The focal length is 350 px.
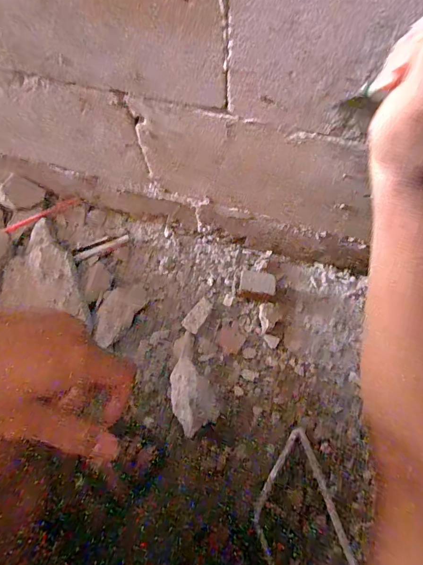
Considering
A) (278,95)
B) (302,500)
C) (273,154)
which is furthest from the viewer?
(302,500)

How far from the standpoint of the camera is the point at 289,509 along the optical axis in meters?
0.588

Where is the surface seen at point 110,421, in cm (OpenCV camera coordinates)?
(-16.6, 22.4, 61.8)

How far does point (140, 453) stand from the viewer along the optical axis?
2.013 feet

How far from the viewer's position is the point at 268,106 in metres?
0.344

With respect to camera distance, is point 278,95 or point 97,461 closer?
point 278,95

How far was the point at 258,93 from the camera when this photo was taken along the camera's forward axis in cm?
33.1

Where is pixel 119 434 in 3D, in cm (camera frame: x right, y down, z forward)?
(-15.0, 24.4, 61.5)

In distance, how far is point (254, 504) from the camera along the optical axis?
59.7 centimetres

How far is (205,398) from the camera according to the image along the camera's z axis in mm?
647

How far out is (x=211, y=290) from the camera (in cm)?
70.4

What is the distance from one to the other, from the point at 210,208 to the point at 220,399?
0.333m

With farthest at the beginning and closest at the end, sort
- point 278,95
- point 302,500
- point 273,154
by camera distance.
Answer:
point 302,500 > point 273,154 > point 278,95

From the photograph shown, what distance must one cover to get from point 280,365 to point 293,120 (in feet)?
1.423

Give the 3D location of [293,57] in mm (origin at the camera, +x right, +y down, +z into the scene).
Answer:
(71, -196, 285)

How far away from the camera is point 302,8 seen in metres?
0.244

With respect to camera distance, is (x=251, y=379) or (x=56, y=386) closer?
(x=56, y=386)

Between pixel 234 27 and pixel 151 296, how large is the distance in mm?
501

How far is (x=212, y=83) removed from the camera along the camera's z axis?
33.8cm

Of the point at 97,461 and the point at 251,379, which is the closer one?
the point at 97,461

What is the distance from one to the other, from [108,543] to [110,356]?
0.849 feet

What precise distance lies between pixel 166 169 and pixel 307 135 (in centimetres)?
23.2

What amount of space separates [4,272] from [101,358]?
0.246 meters
